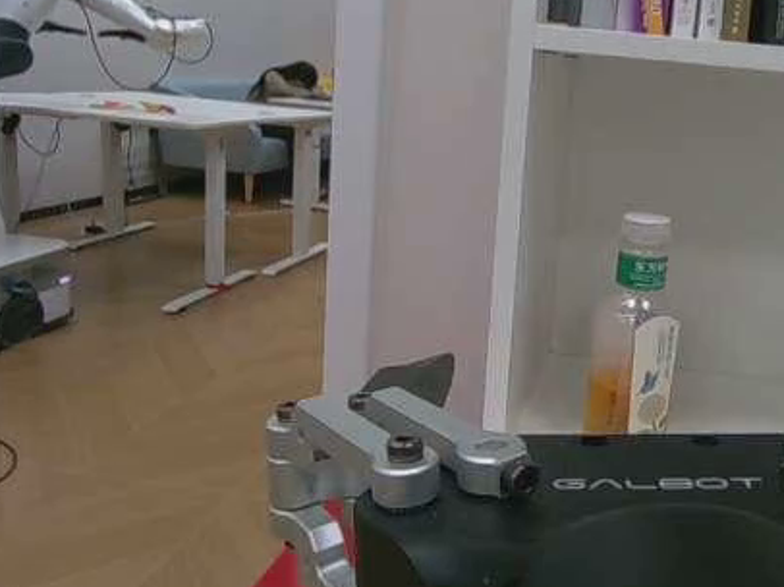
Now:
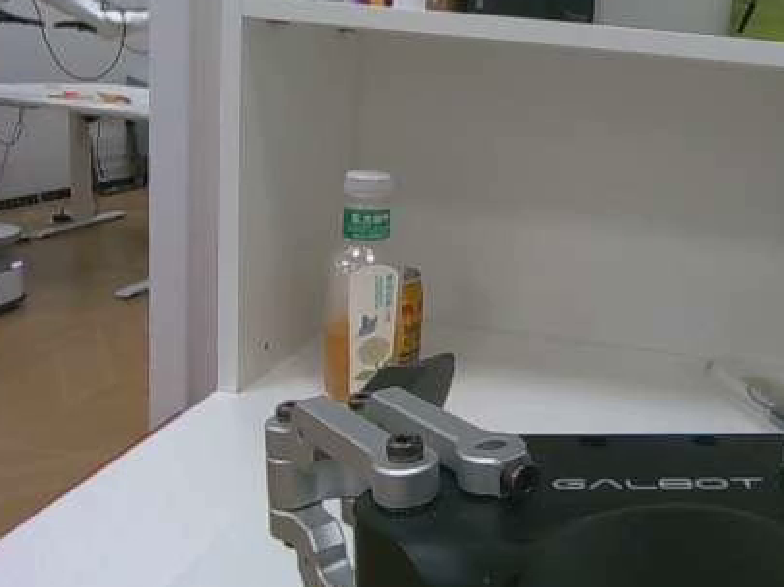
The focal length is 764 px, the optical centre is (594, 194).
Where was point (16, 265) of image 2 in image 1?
[64, 280]
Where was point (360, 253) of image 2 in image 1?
[636, 303]
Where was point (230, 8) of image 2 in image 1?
[522, 39]
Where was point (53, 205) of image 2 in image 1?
[82, 215]
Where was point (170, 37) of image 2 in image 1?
[360, 61]
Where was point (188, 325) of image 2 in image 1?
[366, 366]
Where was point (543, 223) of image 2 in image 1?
[764, 259]
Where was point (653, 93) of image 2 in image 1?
out of view
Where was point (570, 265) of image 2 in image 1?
out of view
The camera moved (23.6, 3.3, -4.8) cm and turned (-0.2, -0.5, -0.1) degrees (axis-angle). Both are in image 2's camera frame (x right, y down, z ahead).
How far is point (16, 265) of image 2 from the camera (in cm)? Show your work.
In image 1: (64, 280)
Lens distortion: too large to triangulate
Estimated depth: about 262.8 cm
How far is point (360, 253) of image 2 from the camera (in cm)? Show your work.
In image 1: (636, 303)
Lens distortion: small
Corrected for the turn = (636, 303) rotated by (0.2, 0.5, 0.1) degrees = (642, 300)
Shift in x = 642 - 360 = 282 px
Pixels from centre = 642 - 594 = 48 px
Depth = (focal length * move right - pixels from centre * move ahead) / shift = (764 * 23.6 - 48 * (-4.8)) / 282 = (18030.4 - (-230.4)) / 282 = 18260.8 / 282 = 64.8 cm
